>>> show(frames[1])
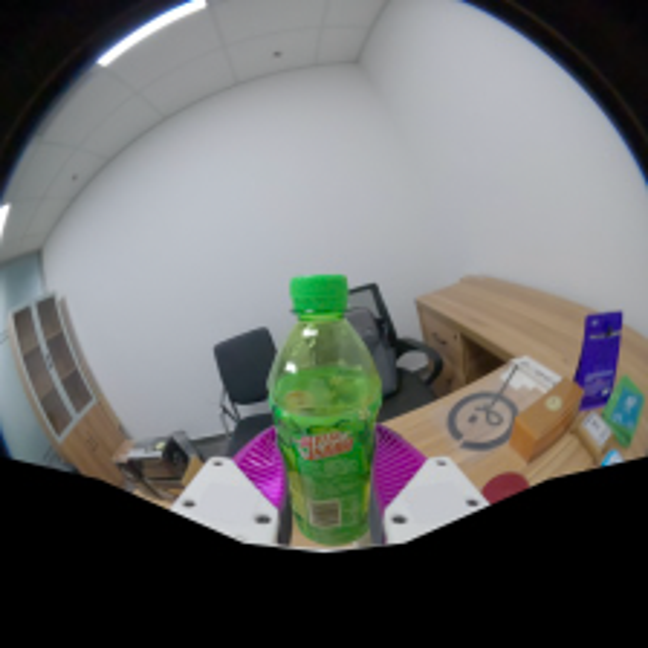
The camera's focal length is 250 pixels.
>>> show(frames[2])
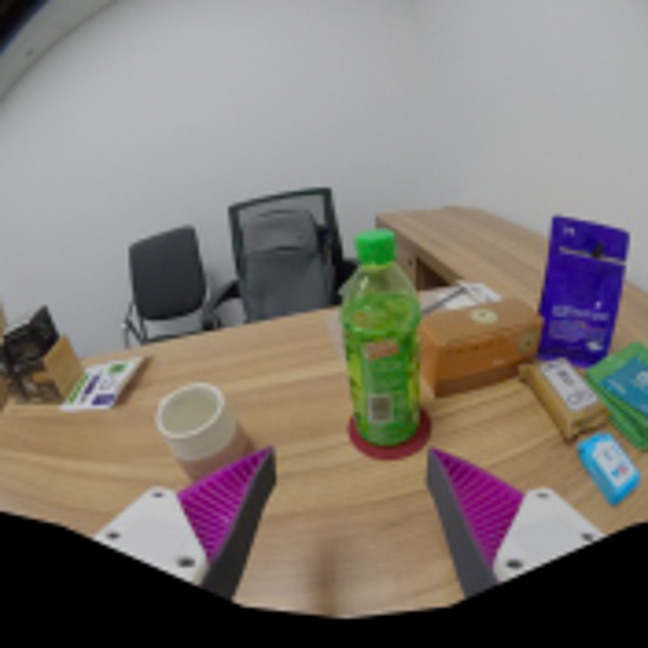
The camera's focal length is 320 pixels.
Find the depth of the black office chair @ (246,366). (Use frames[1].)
134 cm.
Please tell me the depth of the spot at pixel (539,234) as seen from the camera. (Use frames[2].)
About 84 cm from the camera.
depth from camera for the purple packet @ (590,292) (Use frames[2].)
It's 30 cm away.
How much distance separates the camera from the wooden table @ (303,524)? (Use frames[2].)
I'd say 24 cm.
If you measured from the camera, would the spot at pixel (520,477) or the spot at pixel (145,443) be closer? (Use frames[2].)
The spot at pixel (520,477) is closer.
